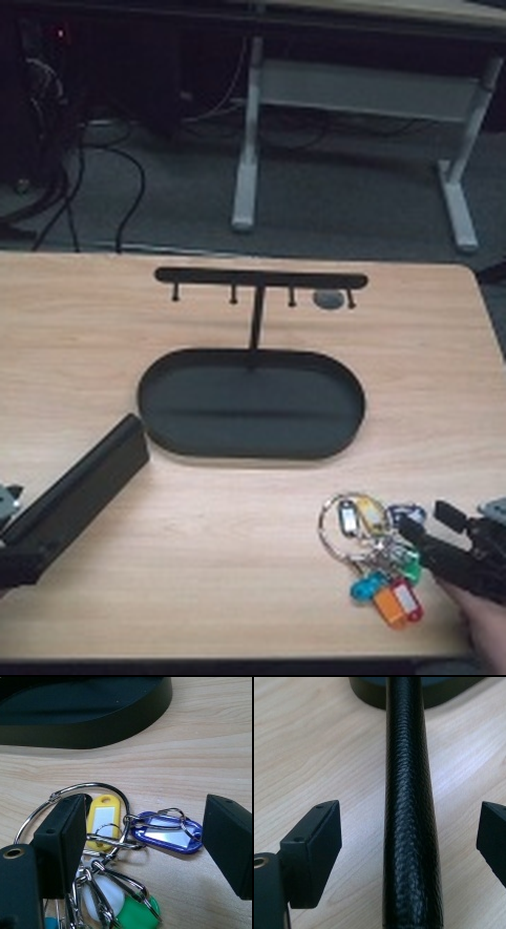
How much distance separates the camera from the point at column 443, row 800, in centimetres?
19.3 cm
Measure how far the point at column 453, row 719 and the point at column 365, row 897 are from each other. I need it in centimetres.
19.1 cm
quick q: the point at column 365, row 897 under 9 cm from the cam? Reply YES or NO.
NO
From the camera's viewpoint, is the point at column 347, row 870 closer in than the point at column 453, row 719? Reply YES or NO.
YES
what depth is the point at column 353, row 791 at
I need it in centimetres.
21.0 cm
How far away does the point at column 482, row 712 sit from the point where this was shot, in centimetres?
23.5 cm
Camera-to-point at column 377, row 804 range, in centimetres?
20.0 cm
